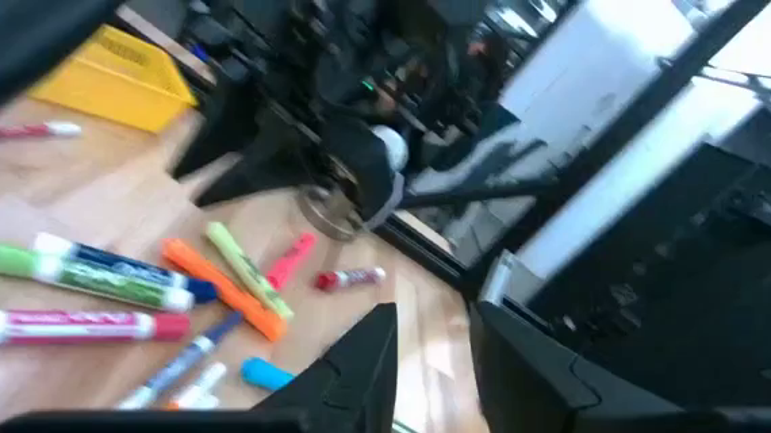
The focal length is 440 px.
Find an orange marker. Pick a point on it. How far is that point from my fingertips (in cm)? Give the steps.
Where the fingertips would meet: pixel (438, 324), depth ~ 11.0 cm
Orange marker: pixel (180, 255), depth ~ 36.4 cm
Ahead = object depth - fingertip depth = 36.4 - 11.0 = 25.4 cm
Right of the fingertips ~ -19.1 cm
Down from the fingertips ~ -1.3 cm
Total distance = sqrt(ahead**2 + right**2 + down**2) = sqrt(25.4**2 + (-19.1)**2 + (-1.3)**2) = 31.8 cm
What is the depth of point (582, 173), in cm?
64.2
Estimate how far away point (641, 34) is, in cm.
352.5
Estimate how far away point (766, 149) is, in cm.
334.1
